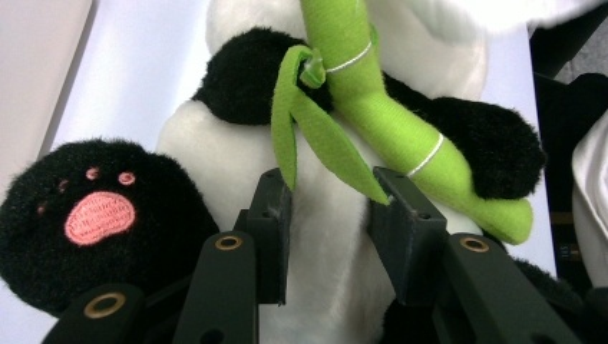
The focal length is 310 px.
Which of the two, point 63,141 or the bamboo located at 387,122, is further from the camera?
point 63,141
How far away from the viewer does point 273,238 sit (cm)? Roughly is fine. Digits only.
7
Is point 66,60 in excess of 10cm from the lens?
yes
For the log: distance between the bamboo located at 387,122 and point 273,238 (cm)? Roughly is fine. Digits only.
4
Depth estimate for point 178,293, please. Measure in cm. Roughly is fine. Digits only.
6
